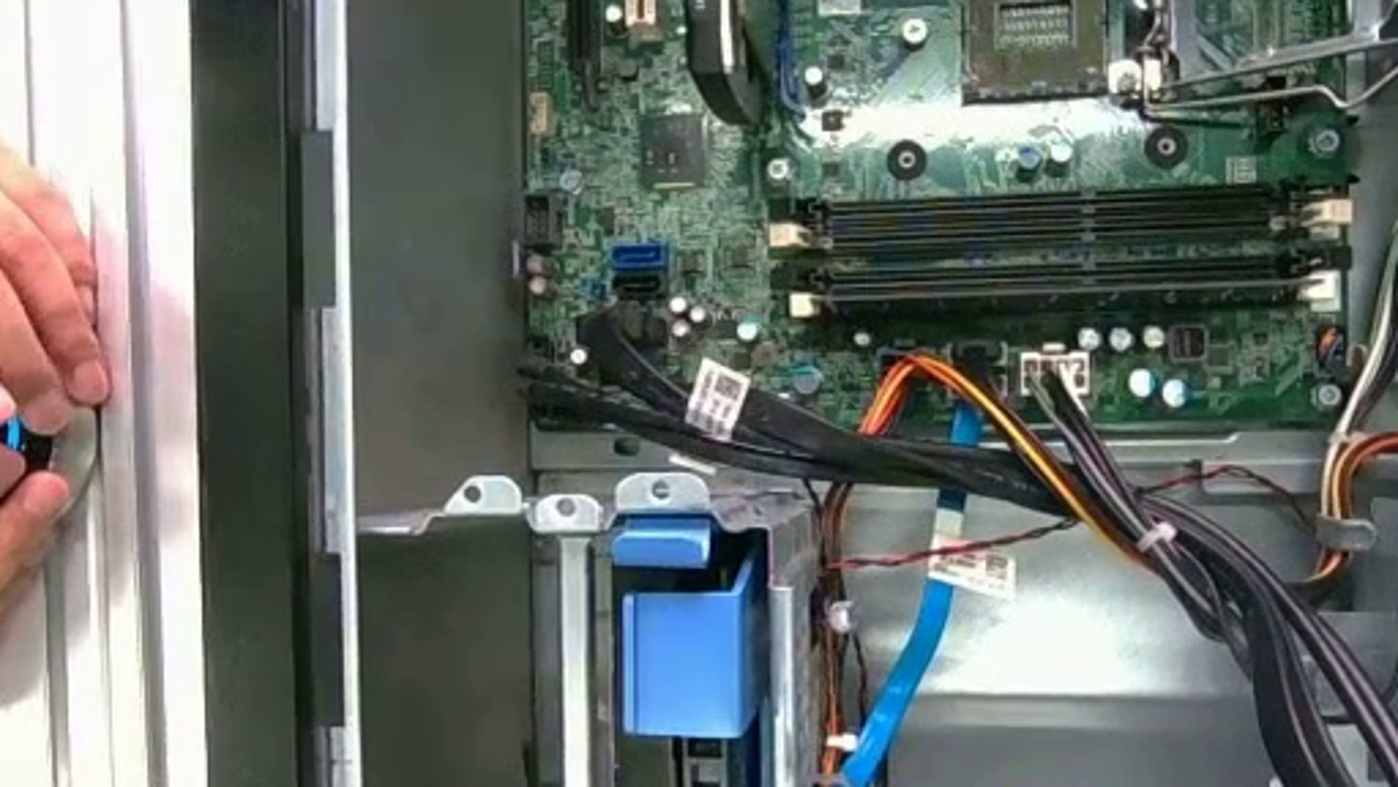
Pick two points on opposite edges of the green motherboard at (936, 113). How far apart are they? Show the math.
Actual size ≈ 24.0 cm
Edge pixels: (528, 113), (1339, 113)
Size in the image = 1339 - 528 = 811 px
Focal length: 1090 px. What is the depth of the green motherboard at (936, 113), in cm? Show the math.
Distance from the camera = focal length * actual size / size in the image = 1090 * 24.0 / 811 = 32.3 cm
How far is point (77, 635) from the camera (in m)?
0.40
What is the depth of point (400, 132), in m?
0.26
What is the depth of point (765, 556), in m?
0.21
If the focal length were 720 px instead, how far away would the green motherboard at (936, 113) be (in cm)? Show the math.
Distance from the camera = focal length * actual size / size in the image = 720 * 24.0 / 811 = 21.3 cm
